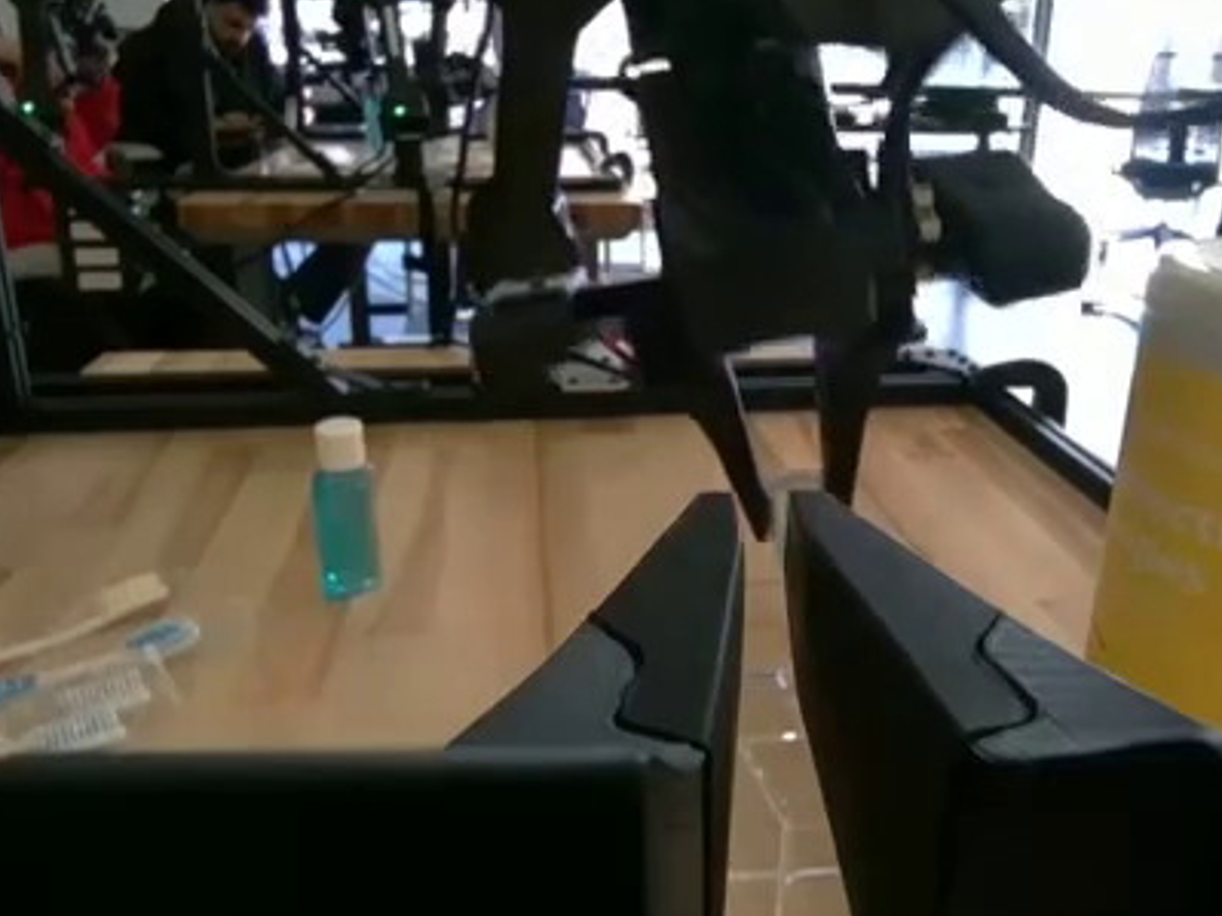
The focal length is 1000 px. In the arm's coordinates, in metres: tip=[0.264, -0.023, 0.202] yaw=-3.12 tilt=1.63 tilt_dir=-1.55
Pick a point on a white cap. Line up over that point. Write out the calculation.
White cap: at (338, 433)
Going straight down, the gripper lands: below the picture
Offset right in the picture ≈ -0.181 m
Offset up in the picture ≈ 0.360 m
Picture right, in the arm's axes = (cos(yaw), sin(yaw)) = (cos(-3.12), sin(-3.12)) = (-1.000, -0.022)
Picture up, in the arm's axes = (-sin(yaw), cos(yaw)) = (0.022, -1.000)
Move = offset right * picture right + offset up * picture up = -0.181 * (-1.000, -0.022) + 0.360 * (0.022, -1.000) = (0.189, -0.356) m
Goal = tip + move = (0.264, -0.023) + (0.189, -0.356) = (0.453, -0.379) m
Length of the move = sqrt(0.189^2 + (-0.356)^2) = 0.403 m
Already lined up (within 0.02 m)? 0.403 >= 0.02, so no
